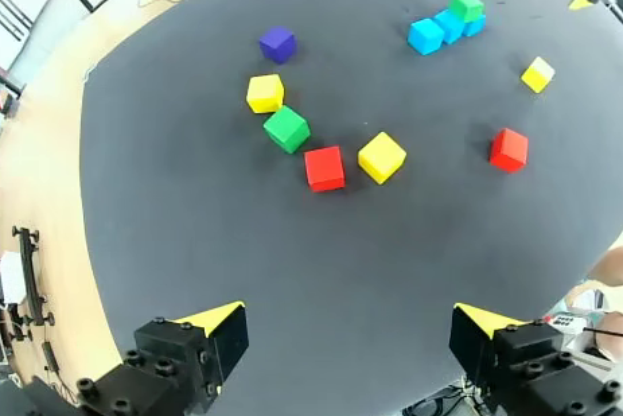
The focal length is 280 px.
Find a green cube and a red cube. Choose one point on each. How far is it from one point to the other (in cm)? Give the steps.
Green cube: at (288, 129), depth ≈ 24.9 cm
Red cube: at (324, 170), depth ≈ 24.0 cm
Difference in the image plane ≈ 5.2 cm
Depth difference = 24.9 − 24.0 = 0.9 cm
Straight-line distance = √(difference in the image plane² + depth difference²) = √(5.2² + 0.9²) = 5.3 cm
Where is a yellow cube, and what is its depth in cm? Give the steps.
Position in the image: (381, 156)
Edges: (367, 171), (395, 143)
Size in pixels = √((395 − 367)² + (171 − 143)²) = 40 px
Real size ≈ 3.6 cm
Depth = focal length × real size ÷ size in pixels = 280 × 3.6 ÷ 40 = 25.2 cm
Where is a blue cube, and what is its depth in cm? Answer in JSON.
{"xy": [425, 35], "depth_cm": 27.3}
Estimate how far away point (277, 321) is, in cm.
24.2
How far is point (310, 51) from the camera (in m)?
0.305
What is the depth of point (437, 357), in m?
0.229
